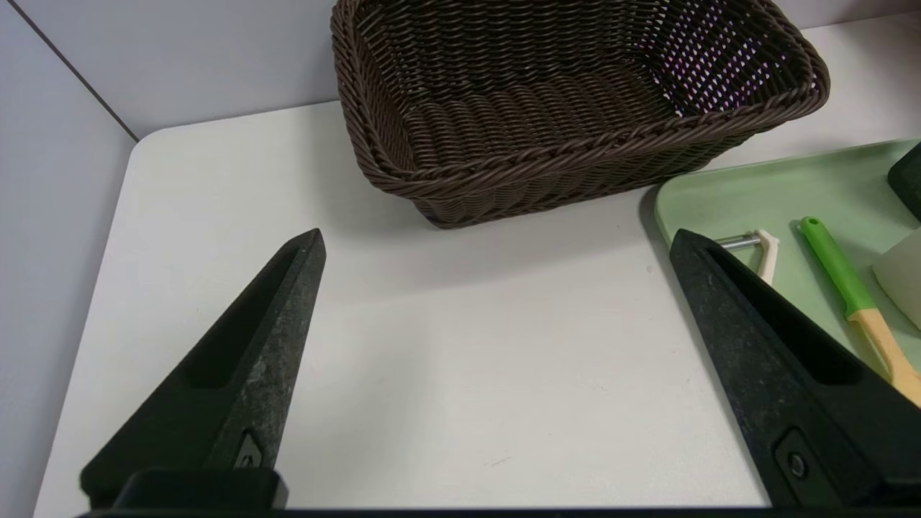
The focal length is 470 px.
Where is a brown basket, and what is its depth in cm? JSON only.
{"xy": [561, 93], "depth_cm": 41.7}
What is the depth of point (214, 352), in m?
0.078
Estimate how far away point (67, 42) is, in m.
0.358
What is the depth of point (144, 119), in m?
0.427
